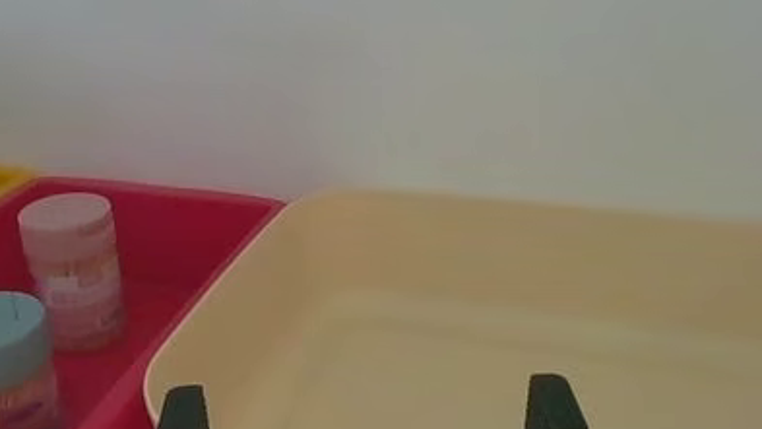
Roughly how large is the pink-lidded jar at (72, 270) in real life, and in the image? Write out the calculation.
Real size ≈ 8.6 cm
Edge pixels: (62, 195), (84, 347)
Size in pixels = √((84 − 62)² + (347 − 195)²) = 154 px
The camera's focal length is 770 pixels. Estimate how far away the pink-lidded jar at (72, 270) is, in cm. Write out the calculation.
Depth = focal length × real size / size in pixels = 770 × 8.6 / 154 = 43.0 cm
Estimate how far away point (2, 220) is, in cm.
46.3
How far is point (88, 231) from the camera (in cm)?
40.7
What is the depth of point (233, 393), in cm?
37.4
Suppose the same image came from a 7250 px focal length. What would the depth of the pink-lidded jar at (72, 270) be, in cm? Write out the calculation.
Depth = focal length × real size / size in pixels = 7250 × 8.6 / 154 = 404.9 cm
